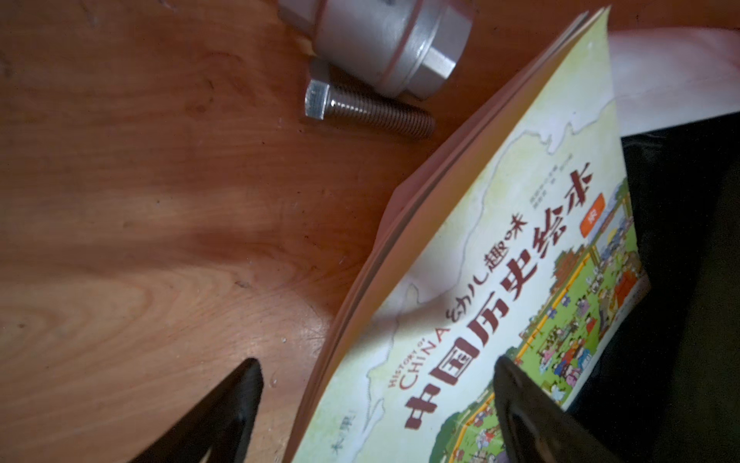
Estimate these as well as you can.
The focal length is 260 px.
> If the robot kept only the right half of the image, would the book still be visible?
Yes
> Explaining to a person looking back at the camera: is the bolt at x=330, y=100 on their left or right relative to the book?
Right
